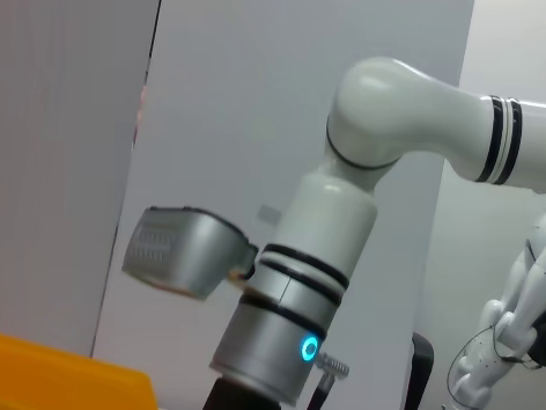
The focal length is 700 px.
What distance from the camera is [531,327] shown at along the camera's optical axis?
1914 mm

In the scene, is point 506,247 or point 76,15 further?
point 506,247

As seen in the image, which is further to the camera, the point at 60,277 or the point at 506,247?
the point at 506,247

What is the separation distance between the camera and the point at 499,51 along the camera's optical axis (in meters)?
2.53

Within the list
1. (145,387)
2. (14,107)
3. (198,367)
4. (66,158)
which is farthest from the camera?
(198,367)

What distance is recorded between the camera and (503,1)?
2545mm

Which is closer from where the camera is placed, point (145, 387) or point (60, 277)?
point (145, 387)

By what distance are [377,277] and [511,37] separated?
193.3 centimetres

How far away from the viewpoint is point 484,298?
2494 millimetres

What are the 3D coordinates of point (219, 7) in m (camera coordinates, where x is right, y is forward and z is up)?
(-0.070, 0.923, 0.258)

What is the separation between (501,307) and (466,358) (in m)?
0.20

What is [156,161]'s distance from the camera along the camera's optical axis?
0.93 meters

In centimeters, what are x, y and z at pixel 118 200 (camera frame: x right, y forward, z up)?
(-20.1, 92.7, 0.5)

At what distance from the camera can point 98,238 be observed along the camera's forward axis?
89.2 cm

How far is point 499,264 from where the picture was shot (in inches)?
97.95

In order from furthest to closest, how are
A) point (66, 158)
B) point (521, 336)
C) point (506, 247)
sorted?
point (506, 247) > point (521, 336) > point (66, 158)

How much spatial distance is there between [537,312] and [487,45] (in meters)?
1.08

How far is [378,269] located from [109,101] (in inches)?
15.29

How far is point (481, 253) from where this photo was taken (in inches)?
98.48

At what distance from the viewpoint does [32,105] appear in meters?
0.71

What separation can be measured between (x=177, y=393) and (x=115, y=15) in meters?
0.47

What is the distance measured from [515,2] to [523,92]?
32.8cm

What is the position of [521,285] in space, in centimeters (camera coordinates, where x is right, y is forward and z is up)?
(73.4, 207.8, -23.8)
